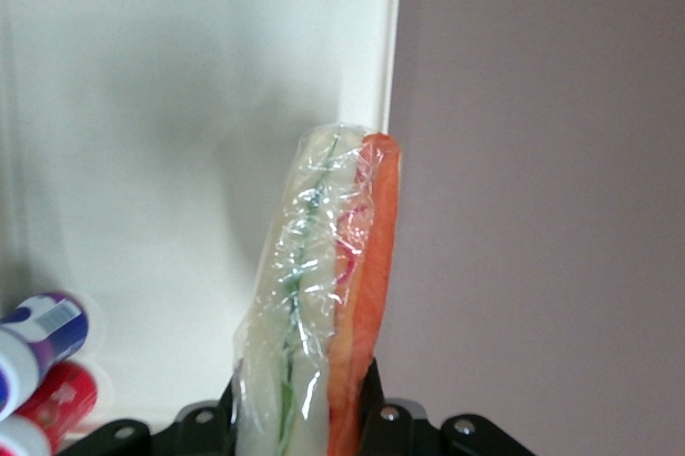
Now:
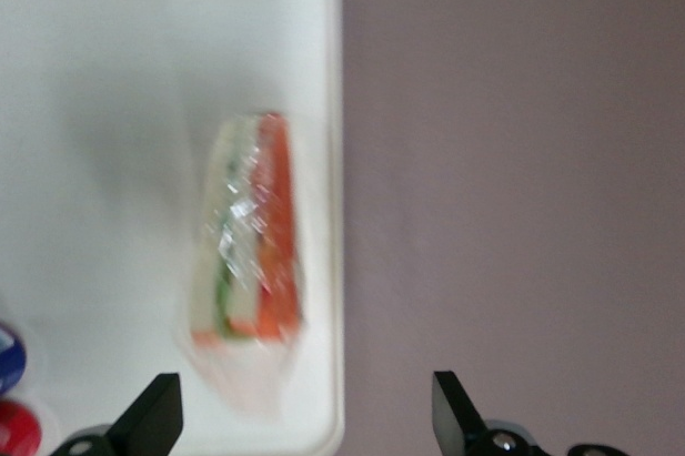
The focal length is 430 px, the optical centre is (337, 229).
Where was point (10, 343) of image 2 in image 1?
[78, 313]
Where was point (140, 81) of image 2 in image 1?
[206, 84]
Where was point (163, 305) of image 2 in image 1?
[213, 289]
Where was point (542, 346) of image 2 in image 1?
[549, 349]
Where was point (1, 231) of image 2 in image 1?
[73, 212]
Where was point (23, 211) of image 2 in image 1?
[93, 196]
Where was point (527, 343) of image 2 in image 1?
[536, 345]
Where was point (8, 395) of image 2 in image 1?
[71, 358]
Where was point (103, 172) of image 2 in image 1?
[167, 165]
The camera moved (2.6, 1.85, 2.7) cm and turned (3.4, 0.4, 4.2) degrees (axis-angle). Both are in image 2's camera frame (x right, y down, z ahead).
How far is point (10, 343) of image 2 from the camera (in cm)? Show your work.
In image 1: (78, 313)
Lens distortion: small
Without the rotation = (78, 313) rotated by (-3.4, -0.4, -4.2) degrees = (78, 360)
Shift in x = 78 - 10 = 68 px
Pixels from centre = 78 - 337 = -259 px
Depth = (focal length * move right - pixels from centre * move ahead) / shift = (430 * 2.6 - (-259) * 2.7) / 68 = (1118 - (-699.3)) / 68 = 1817.3 / 68 = 26.7 cm
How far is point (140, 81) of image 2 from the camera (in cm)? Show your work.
In image 1: (206, 84)
Lens distortion: small
Without the rotation = (206, 84) rotated by (-3.4, -0.4, -4.2) degrees = (196, 121)
Shift in x = 196 - 140 = 56 px
Pixels from centre = 196 - 337 = -141 px
Depth = (focal length * move right - pixels from centre * move ahead) / shift = (430 * 2.6 - (-141) * 2.7) / 56 = (1118 - (-380.7)) / 56 = 1498.7 / 56 = 26.8 cm
